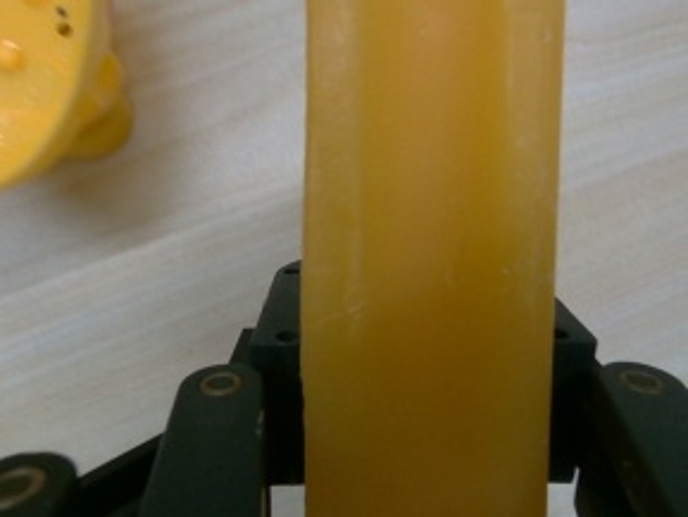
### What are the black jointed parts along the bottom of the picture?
Robot gripper fingers

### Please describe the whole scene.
A long, smooth, slightly translucent amber object runs up the middle of the view, between the black jointed fingers of a gripper. Behind it is a light surface with a wood-grain pattern. A glossy yellow object with a rounded edge and small dark holes is cut off at the upper left corner.

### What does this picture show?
A black gripper is around a long amber-coloured object above a pale wood-grain surface, with part of a yellow object at the upper left.

### Estimate the true distance between the spot at pixel (660, 96) and the amber-orange slab near (432, 213). Answer in a sentence.
A string stretched from the spot at pixel (660, 96) to the amber-orange slab near (432, 213) would measure 19.1 cm.

### quick q: the spot at pixel (194, 182) farther from cam than the amber-orange slab near (432, 213)? True or false?
true

### Could you estimate how far the spot at pixel (91, 39) is from the camera? Answer in a sentence.
Seen from the camera, the spot at pixel (91, 39) lies at a depth of 12.5 cm.

